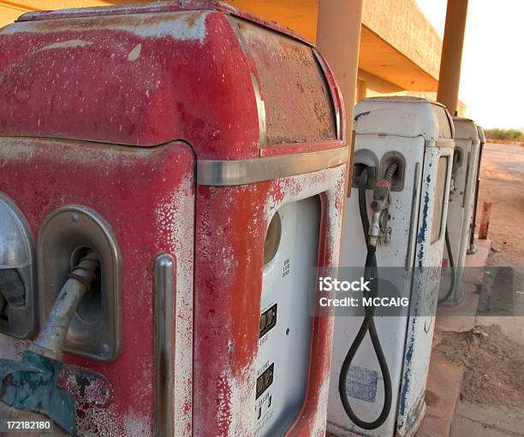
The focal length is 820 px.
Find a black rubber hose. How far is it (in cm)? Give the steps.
Pixel: (366, 328)
Opposite edges: (366, 172), (366, 428)
Size in pixels = 428 - 172 = 256 px
Real size ≈ 104.6 cm
Depth = focal length × real size / size in pixels = 820 × 104.6 / 256 = 335.0 cm
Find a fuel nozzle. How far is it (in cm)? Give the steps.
Pixel: (380, 204)
Opposite edges: (370, 245), (391, 163)
Size in pixels = √((391 - 370)² + (245 - 163)²) = 85 px
Real size ≈ 33.7 cm
Depth = focal length × real size / size in pixels = 820 × 33.7 / 85 = 325.1 cm
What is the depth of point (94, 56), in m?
2.054
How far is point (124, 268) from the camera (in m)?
2.022
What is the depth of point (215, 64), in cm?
198.4
